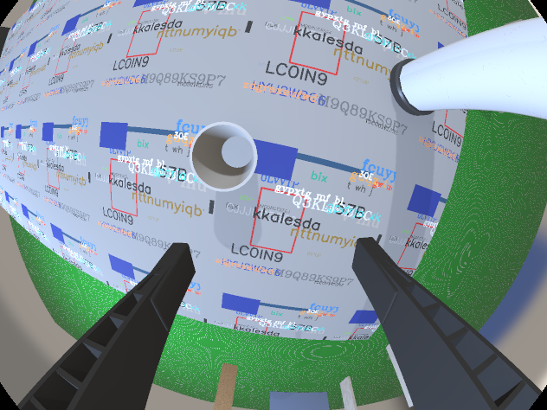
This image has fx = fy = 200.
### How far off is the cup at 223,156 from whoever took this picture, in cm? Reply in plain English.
The estimated depth of the cup at 223,156 from the camera is 26.4cm.

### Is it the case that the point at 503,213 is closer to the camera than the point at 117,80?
No

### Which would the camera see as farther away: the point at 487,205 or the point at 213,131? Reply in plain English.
Measured from the camera, the farther of the point at 487,205 and the point at 213,131 is the point at 487,205.

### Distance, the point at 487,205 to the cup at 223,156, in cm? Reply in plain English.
Measured in 3D, the distance from the point at 487,205 to the cup at 223,156 is 219.6cm.

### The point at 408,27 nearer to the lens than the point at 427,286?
Yes

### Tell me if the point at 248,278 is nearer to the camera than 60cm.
Yes

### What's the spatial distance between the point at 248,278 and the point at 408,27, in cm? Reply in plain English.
In the real scene, the point at 248,278 and the point at 408,27 are separated by 51.4cm, point to point.

